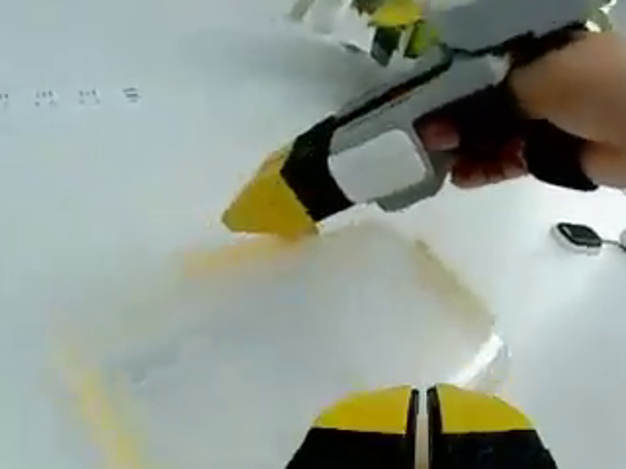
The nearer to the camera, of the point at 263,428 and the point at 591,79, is the point at 591,79.
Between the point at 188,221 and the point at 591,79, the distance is 239 mm.
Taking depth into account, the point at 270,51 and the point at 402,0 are 224 mm apart.
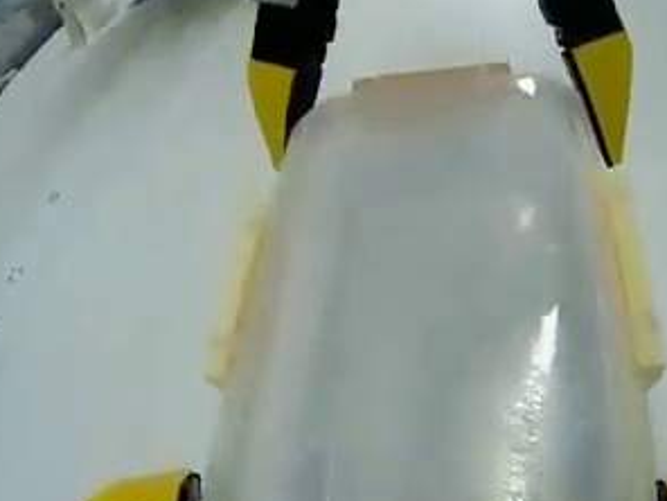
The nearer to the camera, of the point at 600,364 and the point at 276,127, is the point at 600,364.
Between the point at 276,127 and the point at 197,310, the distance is 112 mm.
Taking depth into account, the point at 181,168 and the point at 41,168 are 242 mm apart.
